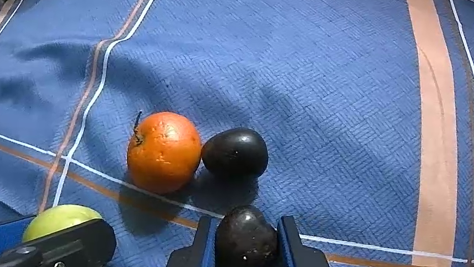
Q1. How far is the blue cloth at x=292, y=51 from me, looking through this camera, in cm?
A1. 16 cm.

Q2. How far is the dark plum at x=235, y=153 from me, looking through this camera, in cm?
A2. 12 cm.

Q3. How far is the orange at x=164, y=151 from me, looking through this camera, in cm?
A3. 12 cm.

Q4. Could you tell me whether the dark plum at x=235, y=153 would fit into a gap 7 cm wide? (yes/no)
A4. Yes.

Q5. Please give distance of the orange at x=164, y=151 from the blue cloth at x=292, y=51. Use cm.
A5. 10 cm.

